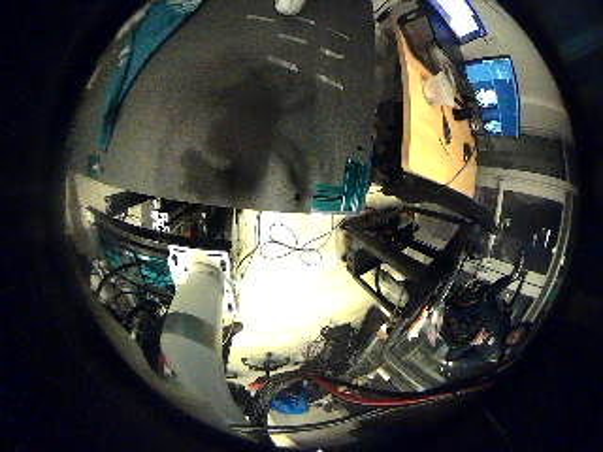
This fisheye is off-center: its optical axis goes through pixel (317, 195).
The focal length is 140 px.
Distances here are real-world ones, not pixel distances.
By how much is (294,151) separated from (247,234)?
927mm

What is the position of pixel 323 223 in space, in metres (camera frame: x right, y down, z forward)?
(0.016, 0.263, 1.127)

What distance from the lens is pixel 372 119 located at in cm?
23.2

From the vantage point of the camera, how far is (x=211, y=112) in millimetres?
131

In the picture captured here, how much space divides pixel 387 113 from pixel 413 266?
1.176 metres

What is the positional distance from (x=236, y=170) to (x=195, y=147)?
0.061m

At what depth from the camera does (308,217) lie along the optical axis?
1.069 m

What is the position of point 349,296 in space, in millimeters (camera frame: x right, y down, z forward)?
(331, 1237, 1389)

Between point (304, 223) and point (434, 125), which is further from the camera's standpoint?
point (304, 223)

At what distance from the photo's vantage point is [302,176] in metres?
0.191

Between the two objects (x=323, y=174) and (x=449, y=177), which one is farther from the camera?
(x=449, y=177)

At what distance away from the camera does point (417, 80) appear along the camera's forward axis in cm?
31.2

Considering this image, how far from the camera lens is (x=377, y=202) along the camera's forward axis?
1295 mm

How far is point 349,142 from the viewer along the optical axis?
0.217 meters

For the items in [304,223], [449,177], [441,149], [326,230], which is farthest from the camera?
[326,230]

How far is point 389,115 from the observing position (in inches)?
42.23

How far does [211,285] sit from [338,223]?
1.074m

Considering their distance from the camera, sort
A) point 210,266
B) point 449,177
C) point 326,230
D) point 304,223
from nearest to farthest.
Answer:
1. point 210,266
2. point 449,177
3. point 304,223
4. point 326,230

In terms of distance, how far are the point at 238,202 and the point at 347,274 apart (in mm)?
1486

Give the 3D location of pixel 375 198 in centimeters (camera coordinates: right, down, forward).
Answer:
(51.5, 7.5, 128.0)

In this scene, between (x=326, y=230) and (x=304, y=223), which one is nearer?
(x=304, y=223)

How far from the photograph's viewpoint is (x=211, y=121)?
13.3 centimetres

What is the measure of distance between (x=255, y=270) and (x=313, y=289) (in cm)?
59.5
